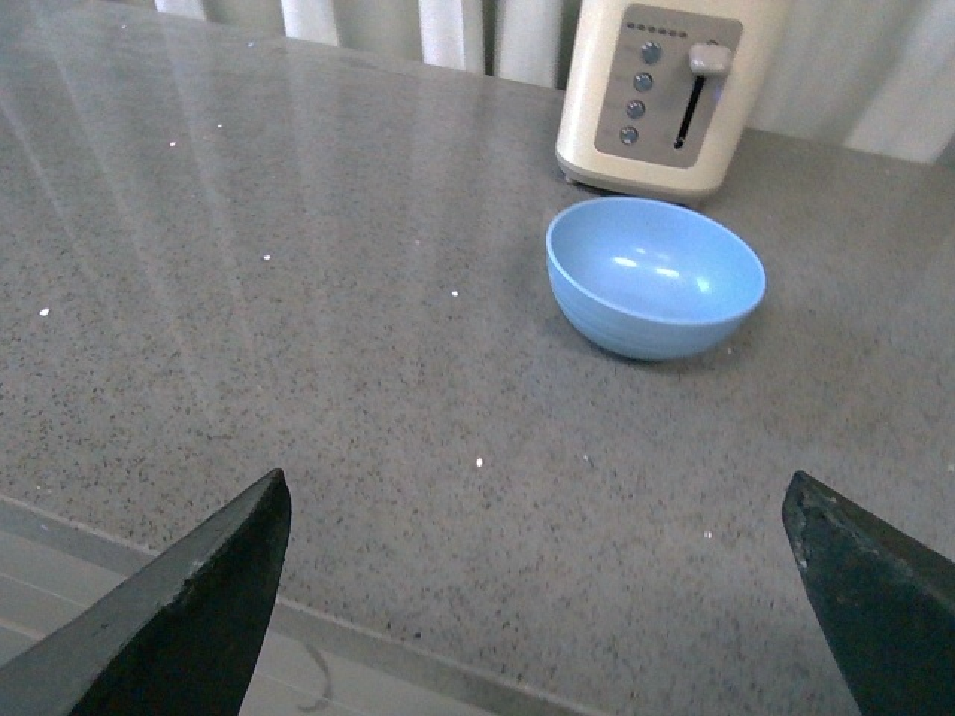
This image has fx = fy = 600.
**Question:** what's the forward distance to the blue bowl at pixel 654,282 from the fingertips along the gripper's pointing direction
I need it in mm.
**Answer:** 311

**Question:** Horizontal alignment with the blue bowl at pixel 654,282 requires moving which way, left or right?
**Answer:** right

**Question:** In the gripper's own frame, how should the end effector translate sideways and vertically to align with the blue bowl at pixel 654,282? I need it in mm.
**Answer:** right: 115 / down: 87

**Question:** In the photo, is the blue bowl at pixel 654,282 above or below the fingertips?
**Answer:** above

